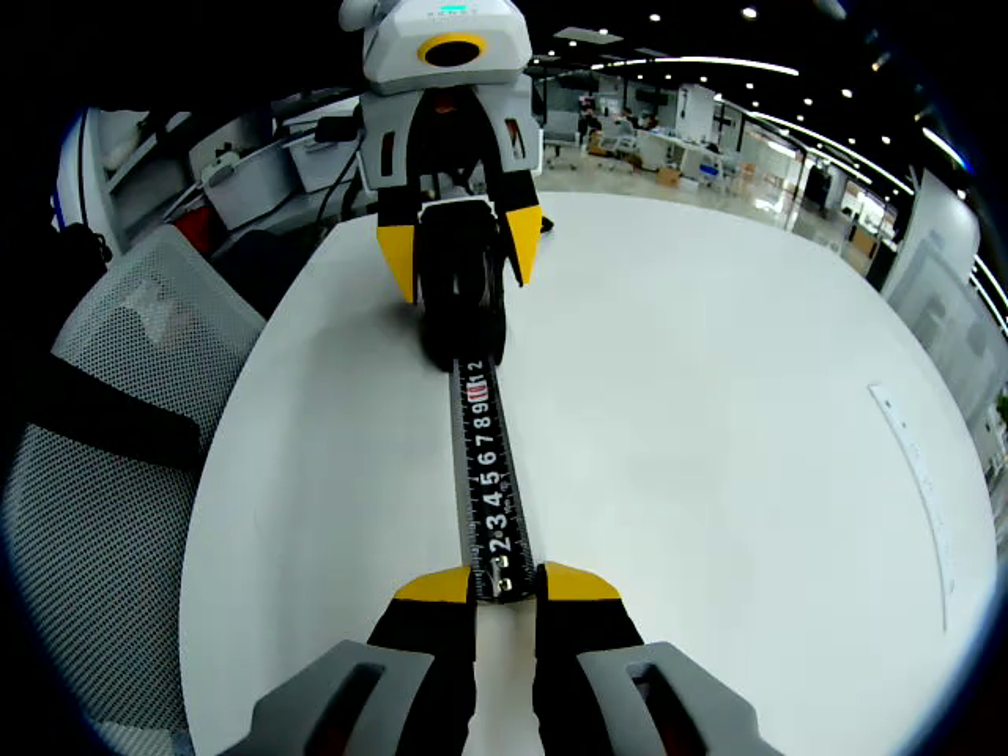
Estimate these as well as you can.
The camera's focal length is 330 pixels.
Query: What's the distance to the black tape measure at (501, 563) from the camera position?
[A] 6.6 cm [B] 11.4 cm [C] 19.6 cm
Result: B
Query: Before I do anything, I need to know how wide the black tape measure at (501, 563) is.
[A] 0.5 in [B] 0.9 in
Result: B
